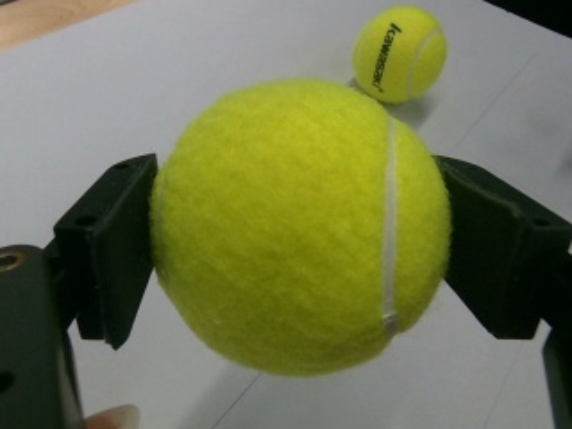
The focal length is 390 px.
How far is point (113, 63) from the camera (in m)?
0.301
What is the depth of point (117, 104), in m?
0.275
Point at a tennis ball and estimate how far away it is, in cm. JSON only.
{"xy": [401, 47], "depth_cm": 25.9}
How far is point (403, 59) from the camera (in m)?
0.261
